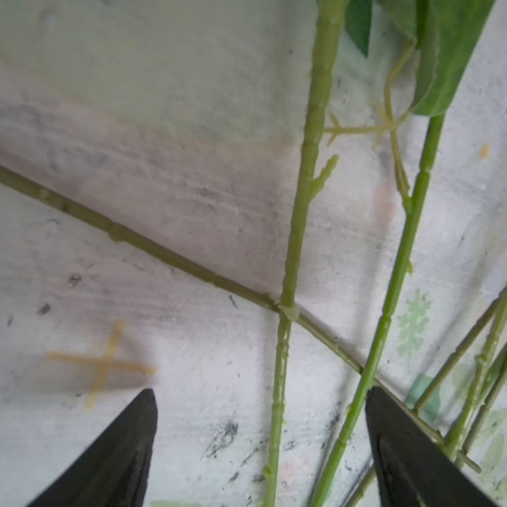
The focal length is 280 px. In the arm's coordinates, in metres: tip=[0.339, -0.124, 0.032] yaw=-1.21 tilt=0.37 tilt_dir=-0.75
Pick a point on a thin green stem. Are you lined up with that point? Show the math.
Thin green stem: pixel (413, 208)
Where the gripper would land: (246, 358)
Gap right in the image ~ 0.063 m
Gap up in the image ~ 0.056 m
Image right, in the arm's axes = (cos(yaw), sin(yaw)) = (cos(-1.21), sin(-1.21)) = (0.353, -0.936)
Image up, in the arm's axes = (-sin(yaw), cos(yaw)) = (0.936, 0.353)
Move = gap right * image right + gap up * image up = 0.063 * (0.353, -0.936) + 0.056 * (0.936, 0.353) = (0.075, -0.039) m
Goal = tip + move = (0.339, -0.124) + (0.075, -0.039) = (0.414, -0.163) m
Distance to move = sqrt(0.075**2 + (-0.039)**2) = 0.085 m
Lined up (within 0.02 m)? 0.085 >= 0.02, so no
